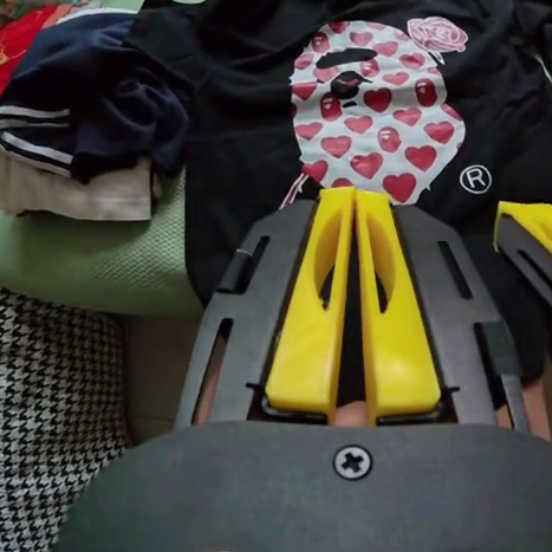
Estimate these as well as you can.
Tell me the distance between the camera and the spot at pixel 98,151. The spot at pixel 98,151 sits about 39.4 cm away.
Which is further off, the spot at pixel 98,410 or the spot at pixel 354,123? Probably the spot at pixel 98,410.
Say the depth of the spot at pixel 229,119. It's 43.1 cm away.
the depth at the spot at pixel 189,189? I'd estimate 43.0 cm.
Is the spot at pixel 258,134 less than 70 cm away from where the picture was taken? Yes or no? Yes.
